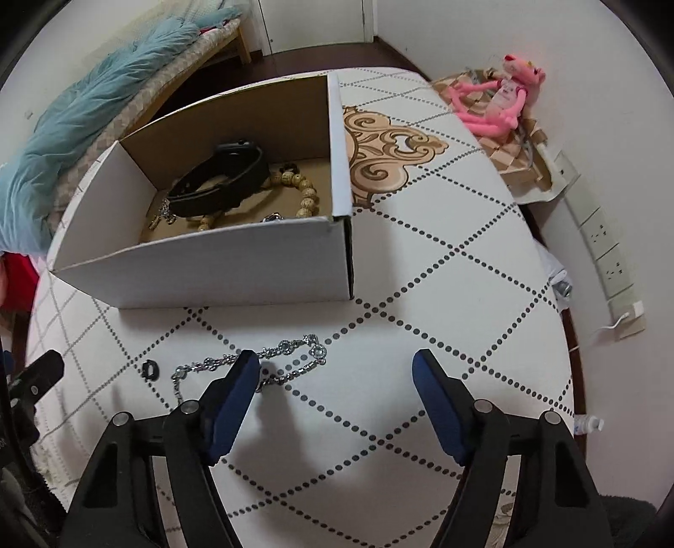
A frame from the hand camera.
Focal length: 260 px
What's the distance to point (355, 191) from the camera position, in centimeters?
Roughly 16.5 cm.
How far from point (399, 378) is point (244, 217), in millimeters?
It comes to 136 mm.
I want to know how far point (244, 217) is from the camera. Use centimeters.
16.2 cm.
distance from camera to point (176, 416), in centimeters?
Depth: 6.3 cm.
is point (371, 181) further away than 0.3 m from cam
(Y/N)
N
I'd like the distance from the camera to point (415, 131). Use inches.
Point (415, 131) sits about 7.5 in away.
